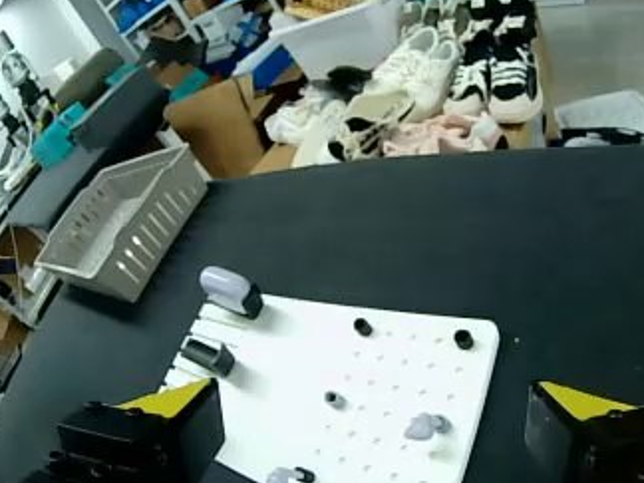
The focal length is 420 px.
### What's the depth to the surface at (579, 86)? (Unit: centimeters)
Somewhere near 149.6 centimeters.

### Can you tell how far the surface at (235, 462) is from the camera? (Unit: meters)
0.295 meters or so.

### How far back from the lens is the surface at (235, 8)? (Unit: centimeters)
Close to 342.9 centimeters.

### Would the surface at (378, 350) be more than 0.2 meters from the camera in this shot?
yes

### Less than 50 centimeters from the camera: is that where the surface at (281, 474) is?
yes

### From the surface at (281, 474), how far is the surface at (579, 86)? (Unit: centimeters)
About 189.3 centimeters apart.

